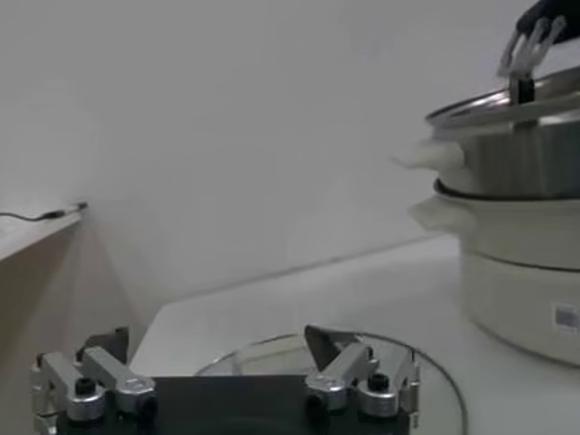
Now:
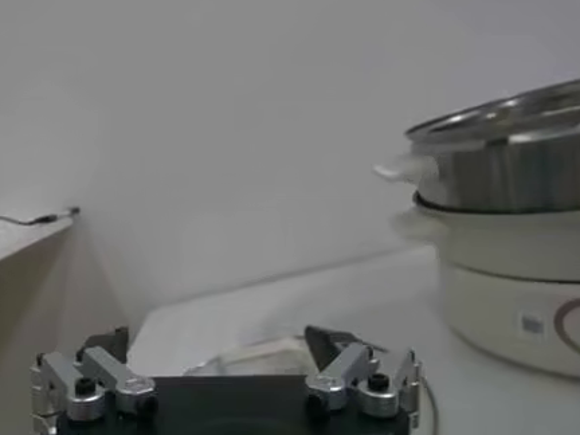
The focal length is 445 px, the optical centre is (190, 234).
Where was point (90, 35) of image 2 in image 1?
[95, 26]
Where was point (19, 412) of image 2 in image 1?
[30, 410]
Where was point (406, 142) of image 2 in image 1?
[426, 128]
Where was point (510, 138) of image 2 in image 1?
[541, 120]
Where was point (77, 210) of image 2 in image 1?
[84, 205]
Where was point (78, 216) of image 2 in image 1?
[86, 211]
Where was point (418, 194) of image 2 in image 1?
[439, 181]
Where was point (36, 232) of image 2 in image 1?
[44, 228]
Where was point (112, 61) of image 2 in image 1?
[117, 52]
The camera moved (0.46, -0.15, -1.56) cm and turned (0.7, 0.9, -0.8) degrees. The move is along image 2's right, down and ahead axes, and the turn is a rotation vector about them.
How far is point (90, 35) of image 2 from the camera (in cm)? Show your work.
Same point in image 1: (95, 26)
Lens distortion: small
Without the rotation = (95, 26) rotated by (-0.7, -0.9, 0.8) degrees = (91, 31)
Parallax in y = 31 − 35 = -4 px, too small to triangulate
Depth by eye ≈ 75.8 cm
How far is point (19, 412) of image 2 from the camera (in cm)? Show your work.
Same point in image 1: (30, 410)
Lens distortion: small
Without the rotation = (30, 410) rotated by (-0.7, -0.9, 0.8) degrees = (19, 415)
Parallax in y = 415 − 412 = 3 px, too small to triangulate
Depth by eye ≈ 91.7 cm
